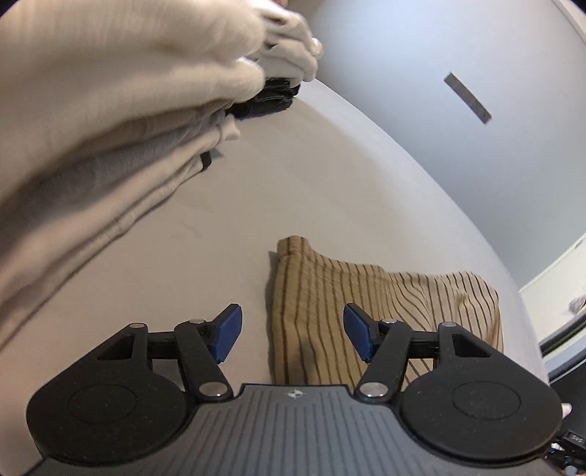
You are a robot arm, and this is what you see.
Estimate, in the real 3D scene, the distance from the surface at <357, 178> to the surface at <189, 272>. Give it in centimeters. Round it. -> 35 centimeters
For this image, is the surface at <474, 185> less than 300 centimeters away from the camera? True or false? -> True
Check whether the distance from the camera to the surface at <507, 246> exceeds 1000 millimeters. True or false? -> True
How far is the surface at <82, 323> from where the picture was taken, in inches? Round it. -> 4 inches
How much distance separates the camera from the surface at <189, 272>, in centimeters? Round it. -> 16 centimeters
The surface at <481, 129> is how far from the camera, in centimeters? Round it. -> 146 centimeters
